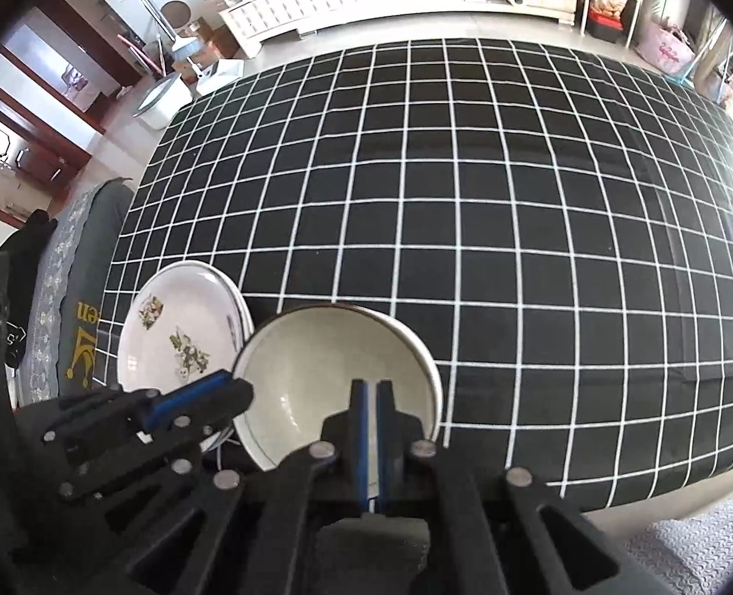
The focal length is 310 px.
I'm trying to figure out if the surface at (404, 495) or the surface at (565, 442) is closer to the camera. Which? The surface at (404, 495).
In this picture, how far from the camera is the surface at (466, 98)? 29.3 centimetres.
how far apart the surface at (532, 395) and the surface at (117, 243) 60.0 centimetres.
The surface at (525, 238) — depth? 23.7 centimetres.
